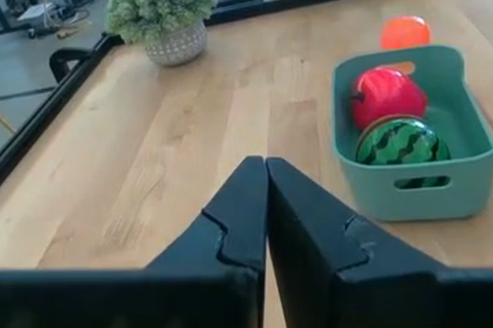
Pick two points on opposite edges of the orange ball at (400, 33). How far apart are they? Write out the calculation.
Real size: about 4.7 cm
Endpoints: (382, 33), (429, 33)
Apparent size = 429 - 382 = 47 px
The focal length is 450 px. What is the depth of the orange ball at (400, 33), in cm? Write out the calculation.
Depth = focal length * real size / apparent size = 450 * 4.7 / 47 = 45.0 cm
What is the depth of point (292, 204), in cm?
8.0
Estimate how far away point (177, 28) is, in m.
0.586
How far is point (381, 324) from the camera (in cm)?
4.6
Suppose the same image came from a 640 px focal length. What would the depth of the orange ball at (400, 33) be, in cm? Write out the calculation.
Depth = focal length * real size / apparent size = 640 * 4.7 / 47 = 64.0 cm
